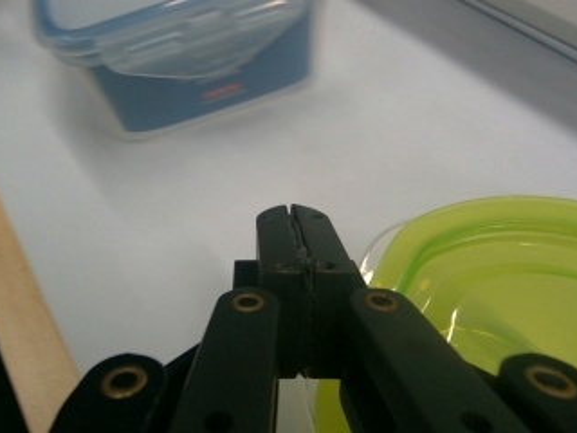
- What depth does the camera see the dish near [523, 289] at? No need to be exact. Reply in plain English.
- As far as I can tell, the dish near [523, 289] is 14 cm from the camera.
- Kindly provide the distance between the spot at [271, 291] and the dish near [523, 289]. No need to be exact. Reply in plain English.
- The straight-line distance between the spot at [271, 291] and the dish near [523, 289] is 11 cm.
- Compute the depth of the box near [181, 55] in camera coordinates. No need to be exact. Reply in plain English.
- The distance from the camera to the box near [181, 55] is 15 cm.
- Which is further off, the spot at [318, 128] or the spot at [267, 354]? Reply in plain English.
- Seen from the camera, of the spot at [318, 128] and the spot at [267, 354] the further one is the spot at [318, 128].
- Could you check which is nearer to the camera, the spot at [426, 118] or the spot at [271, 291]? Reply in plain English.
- For the spot at [426, 118] versus the spot at [271, 291], closer to the camera is the spot at [271, 291].
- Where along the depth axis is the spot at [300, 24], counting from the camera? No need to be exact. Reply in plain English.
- Measured from the camera, the spot at [300, 24] is 17 cm away.
